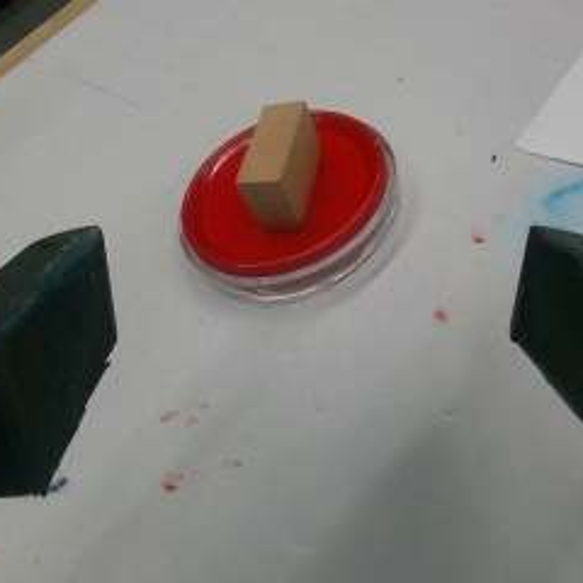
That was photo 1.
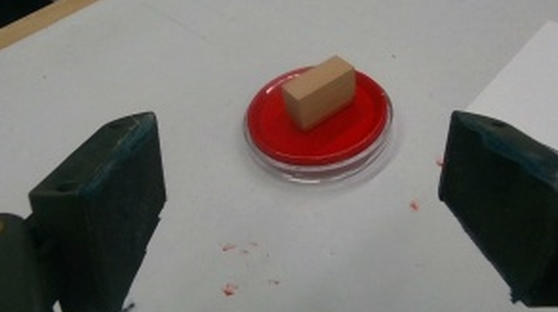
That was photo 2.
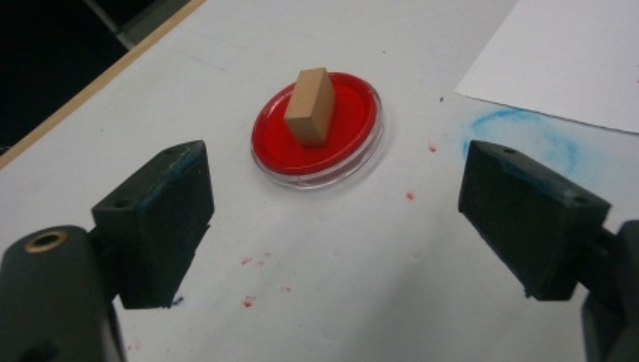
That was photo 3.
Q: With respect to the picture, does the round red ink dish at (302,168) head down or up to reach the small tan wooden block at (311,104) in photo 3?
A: Up
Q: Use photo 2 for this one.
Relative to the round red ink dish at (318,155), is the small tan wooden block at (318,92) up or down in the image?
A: Up
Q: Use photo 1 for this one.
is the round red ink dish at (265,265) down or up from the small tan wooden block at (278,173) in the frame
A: Down
